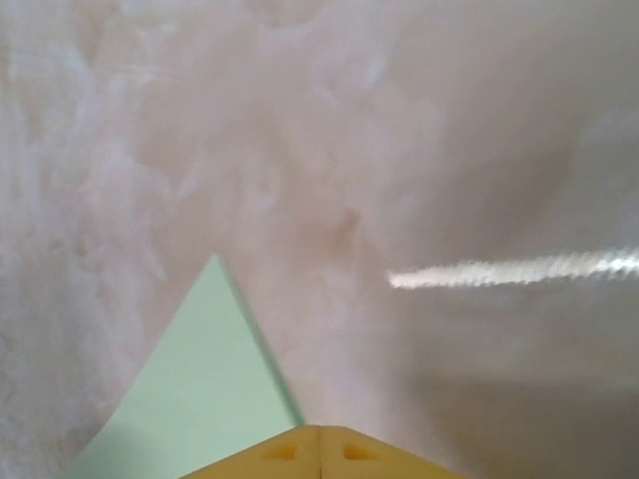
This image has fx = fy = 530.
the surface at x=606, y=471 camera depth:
7.6 centimetres
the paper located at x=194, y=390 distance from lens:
16.0 centimetres
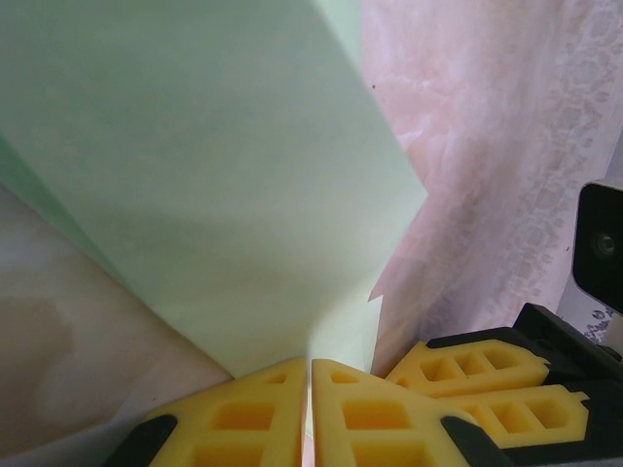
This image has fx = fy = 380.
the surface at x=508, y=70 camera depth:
13.6 centimetres
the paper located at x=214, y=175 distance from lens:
6.2 centimetres
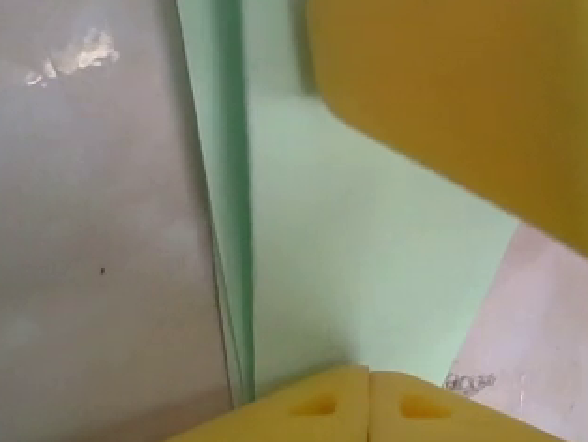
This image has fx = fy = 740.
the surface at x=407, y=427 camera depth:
7.7 centimetres
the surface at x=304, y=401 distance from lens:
8.5 centimetres
